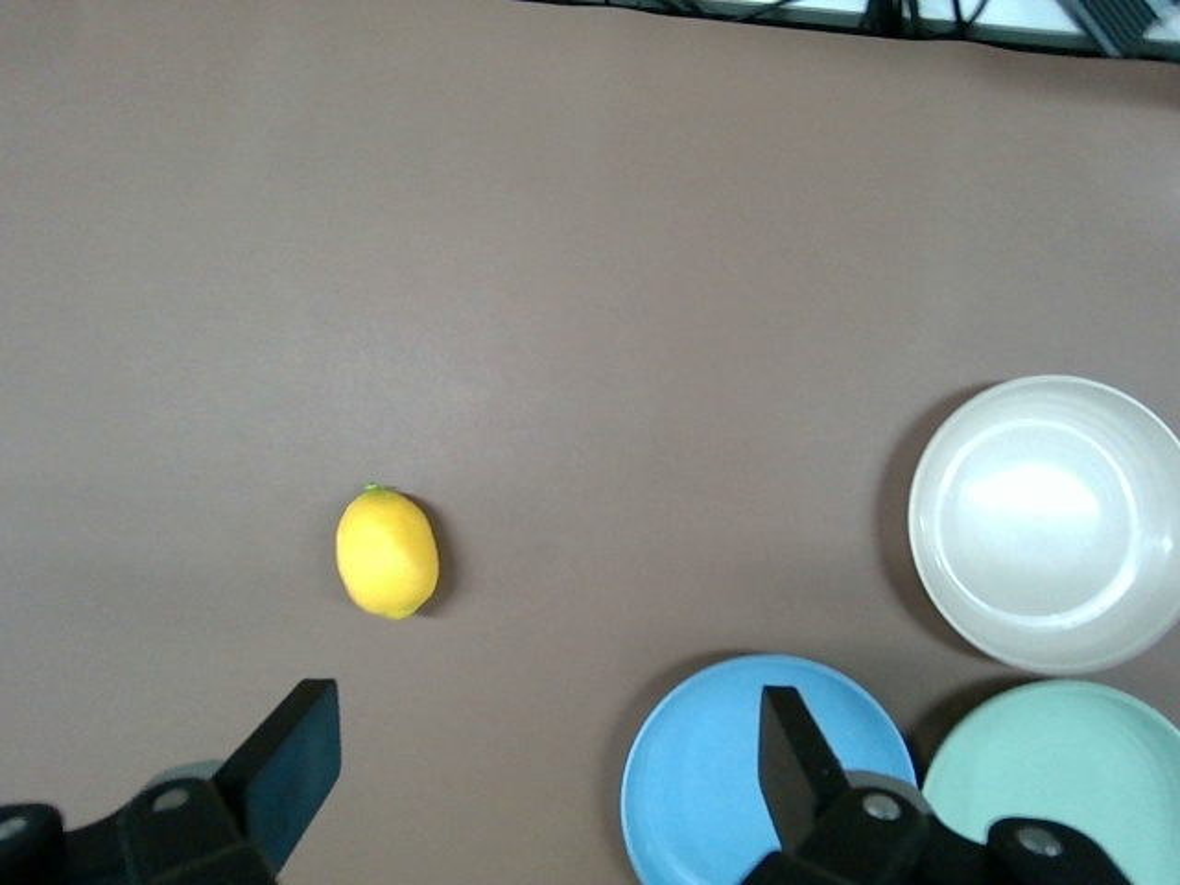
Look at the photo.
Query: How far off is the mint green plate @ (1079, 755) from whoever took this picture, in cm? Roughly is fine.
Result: 48 cm.
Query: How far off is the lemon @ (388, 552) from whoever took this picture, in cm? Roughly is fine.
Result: 44 cm.
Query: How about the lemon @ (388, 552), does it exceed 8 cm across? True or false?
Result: False.
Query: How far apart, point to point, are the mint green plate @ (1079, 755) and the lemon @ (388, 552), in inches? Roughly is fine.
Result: 19 in.
